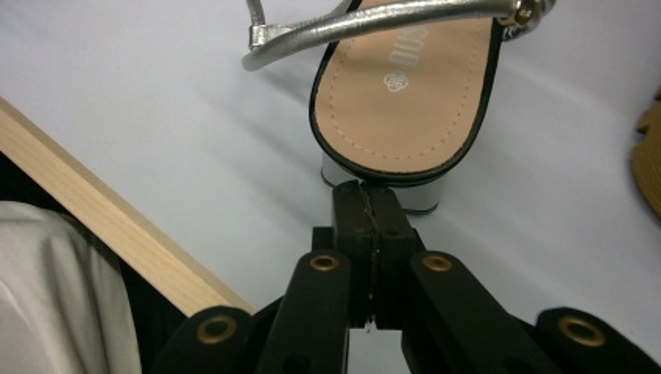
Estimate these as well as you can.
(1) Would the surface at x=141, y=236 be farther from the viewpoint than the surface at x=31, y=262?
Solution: no
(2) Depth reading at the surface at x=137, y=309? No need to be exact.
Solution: 230 mm
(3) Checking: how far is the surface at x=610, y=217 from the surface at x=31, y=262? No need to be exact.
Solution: 295 mm
